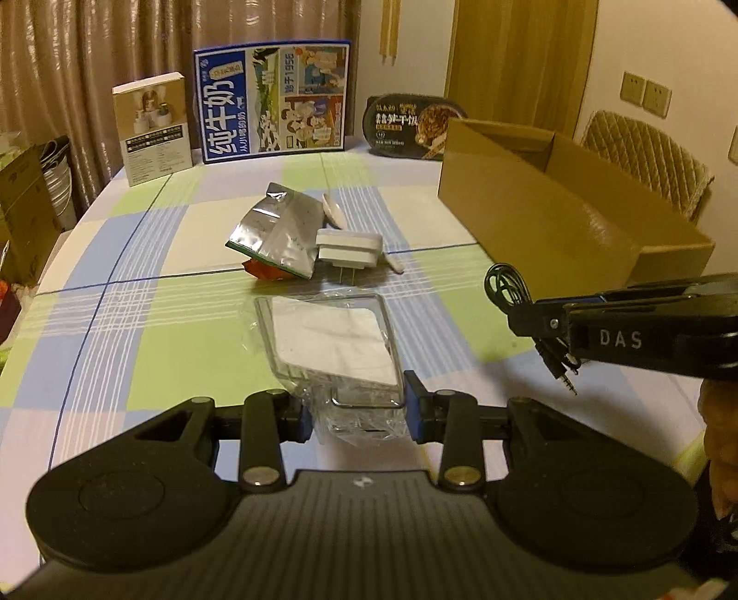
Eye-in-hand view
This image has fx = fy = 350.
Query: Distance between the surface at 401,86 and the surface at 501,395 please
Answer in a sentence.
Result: Taking depth into account, the surface at 401,86 and the surface at 501,395 are 99.5 centimetres apart.
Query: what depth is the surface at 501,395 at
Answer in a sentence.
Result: The surface at 501,395 appears at a camera distance of 25.1 centimetres.
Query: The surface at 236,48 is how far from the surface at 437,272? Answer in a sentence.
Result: Between the surface at 437,272 and the surface at 236,48, the distance is 49.9 centimetres.
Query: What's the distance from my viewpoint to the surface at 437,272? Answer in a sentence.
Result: In this image, the depth of the surface at 437,272 is roughly 37.0 centimetres.
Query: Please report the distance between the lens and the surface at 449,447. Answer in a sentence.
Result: In camera coordinates, the surface at 449,447 has a depth of 7.2 centimetres.
